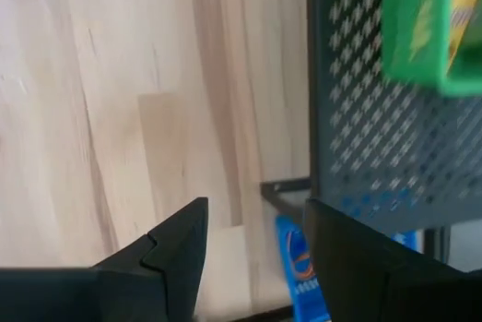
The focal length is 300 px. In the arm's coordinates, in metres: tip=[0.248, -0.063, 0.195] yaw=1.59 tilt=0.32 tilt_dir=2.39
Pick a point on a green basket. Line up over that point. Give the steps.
Green basket: pixel (417, 23)
Going straight down, the gripper lands at: (198, 149)
Error right in the picture ≈ 0.097 m
Error up in the picture ≈ 0.083 m
Picture right, in the arm's axes = (cos(yaw), sin(yaw)) = (cos(1.59), sin(1.59)) = (-0.019, 1.000)
Picture up, in the arm's axes = (-sin(yaw), cos(yaw)) = (-1.000, -0.019)
Move = error right × picture right + error up × picture up = 0.097 × (-0.019, 1.000) + 0.083 × (-1.000, -0.019) = (-0.085, 0.095) m
Target = tip + move = (0.248, -0.063) + (-0.085, 0.095) = (0.163, 0.032) m
Distance to move = √((-0.085)² + 0.095²) = 0.127 m
Already lined up (within 0.02 m)? 0.127 ≥ 0.02, so no
